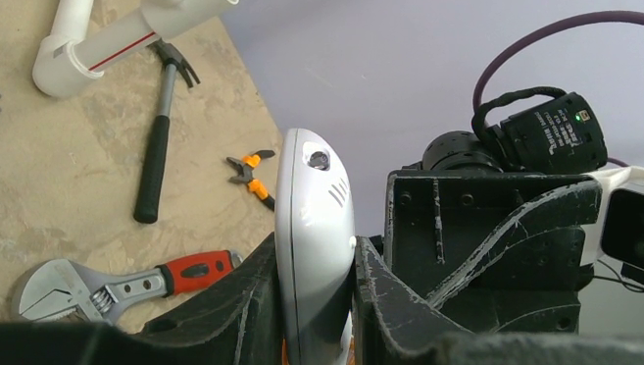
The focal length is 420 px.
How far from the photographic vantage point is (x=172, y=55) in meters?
0.52

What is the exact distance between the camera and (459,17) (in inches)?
26.89

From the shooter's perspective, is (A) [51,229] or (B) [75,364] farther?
(A) [51,229]

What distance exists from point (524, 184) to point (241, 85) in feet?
1.86

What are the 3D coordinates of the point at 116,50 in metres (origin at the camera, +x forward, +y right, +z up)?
(0.324, -0.156, 0.100)

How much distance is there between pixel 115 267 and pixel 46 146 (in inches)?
4.30

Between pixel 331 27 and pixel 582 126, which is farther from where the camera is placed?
pixel 331 27

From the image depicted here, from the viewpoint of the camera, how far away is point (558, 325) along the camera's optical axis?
216 millimetres

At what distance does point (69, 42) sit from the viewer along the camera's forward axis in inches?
13.07

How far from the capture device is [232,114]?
0.64m

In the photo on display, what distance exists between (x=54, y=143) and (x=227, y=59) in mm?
384

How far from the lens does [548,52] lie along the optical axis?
67.9 centimetres

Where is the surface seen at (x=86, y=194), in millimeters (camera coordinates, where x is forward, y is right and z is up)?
(355, -193, -10)

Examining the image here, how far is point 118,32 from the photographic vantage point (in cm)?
31.5

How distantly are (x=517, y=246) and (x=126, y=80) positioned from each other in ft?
1.35

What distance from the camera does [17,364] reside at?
0.105 feet

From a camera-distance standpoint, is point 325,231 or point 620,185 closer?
point 325,231

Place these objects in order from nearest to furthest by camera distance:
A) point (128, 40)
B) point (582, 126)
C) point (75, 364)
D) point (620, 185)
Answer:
point (75, 364) < point (620, 185) < point (582, 126) < point (128, 40)

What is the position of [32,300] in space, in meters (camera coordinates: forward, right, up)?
(0.275, -0.182, -0.075)

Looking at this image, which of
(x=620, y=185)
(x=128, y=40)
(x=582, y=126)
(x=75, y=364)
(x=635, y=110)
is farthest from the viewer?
(x=635, y=110)

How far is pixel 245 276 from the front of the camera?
0.10 m

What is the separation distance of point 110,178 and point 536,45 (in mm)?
661

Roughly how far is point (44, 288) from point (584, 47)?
0.78m
